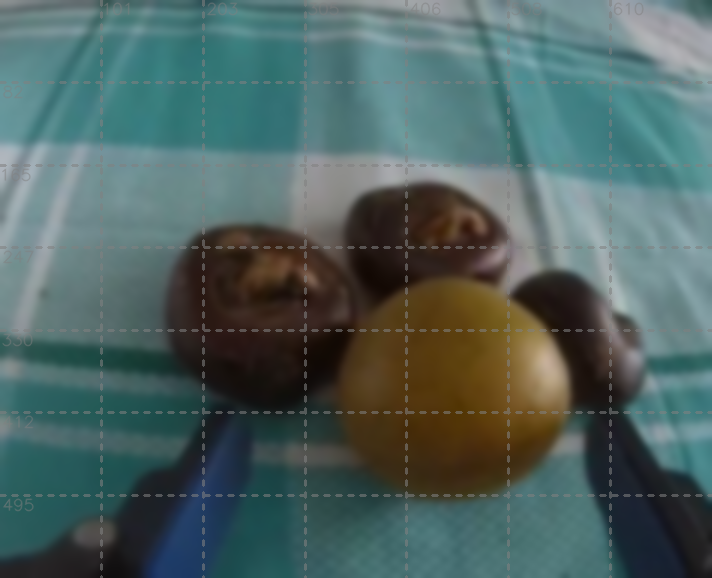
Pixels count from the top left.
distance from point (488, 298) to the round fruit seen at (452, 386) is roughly 0.8 inches
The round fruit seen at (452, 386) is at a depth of 4.2 inches.
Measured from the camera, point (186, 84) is 8.2 inches away.
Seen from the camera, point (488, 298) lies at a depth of 4.5 inches.
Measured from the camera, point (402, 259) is 6.0 inches away.
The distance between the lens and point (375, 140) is 7.9 inches.
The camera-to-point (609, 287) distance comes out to 6.9 inches.
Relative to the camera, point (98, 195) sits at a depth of 6.8 inches.
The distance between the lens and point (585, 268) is 7.0 inches.
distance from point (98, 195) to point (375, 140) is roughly 3.7 inches
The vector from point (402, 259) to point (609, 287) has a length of 2.9 inches.
